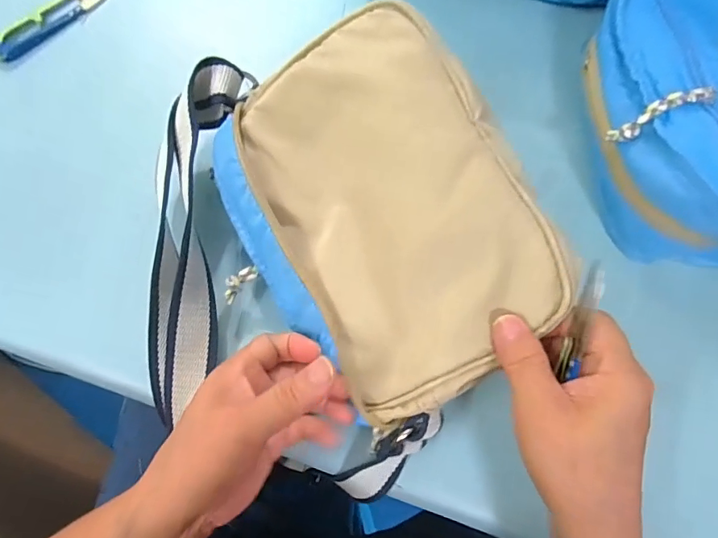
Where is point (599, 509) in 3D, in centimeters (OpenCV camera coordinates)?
(10.5, 10.6, 19.7)

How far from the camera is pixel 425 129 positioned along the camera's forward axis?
10.40 inches

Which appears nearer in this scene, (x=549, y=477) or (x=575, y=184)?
(x=549, y=477)

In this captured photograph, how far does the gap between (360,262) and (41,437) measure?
2.821 ft

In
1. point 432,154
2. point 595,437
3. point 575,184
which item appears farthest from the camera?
point 575,184

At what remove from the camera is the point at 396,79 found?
271 mm

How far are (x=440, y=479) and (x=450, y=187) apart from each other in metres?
0.186

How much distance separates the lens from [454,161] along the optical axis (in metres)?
0.256

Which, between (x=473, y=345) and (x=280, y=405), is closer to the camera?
(x=280, y=405)

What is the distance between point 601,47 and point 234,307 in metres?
0.334

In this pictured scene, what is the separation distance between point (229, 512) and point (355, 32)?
0.897ft

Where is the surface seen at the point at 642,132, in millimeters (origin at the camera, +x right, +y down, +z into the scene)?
(190, -90, 332)

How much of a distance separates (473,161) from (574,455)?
15.2 centimetres

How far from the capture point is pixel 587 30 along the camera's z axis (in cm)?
41.8

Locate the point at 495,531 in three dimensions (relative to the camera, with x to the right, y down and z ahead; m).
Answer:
(0.087, 0.169, 0.283)

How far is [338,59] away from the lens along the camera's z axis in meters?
0.283

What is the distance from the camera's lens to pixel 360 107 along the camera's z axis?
10.93 inches

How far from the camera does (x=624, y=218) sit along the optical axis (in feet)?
1.177

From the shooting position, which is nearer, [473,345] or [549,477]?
[549,477]

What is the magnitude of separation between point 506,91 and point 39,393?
0.873m

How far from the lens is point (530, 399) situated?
0.719 feet

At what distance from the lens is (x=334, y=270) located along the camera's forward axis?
279 mm

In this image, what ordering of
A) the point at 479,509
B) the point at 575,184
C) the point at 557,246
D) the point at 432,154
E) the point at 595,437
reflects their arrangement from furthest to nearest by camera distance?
1. the point at 575,184
2. the point at 479,509
3. the point at 432,154
4. the point at 557,246
5. the point at 595,437
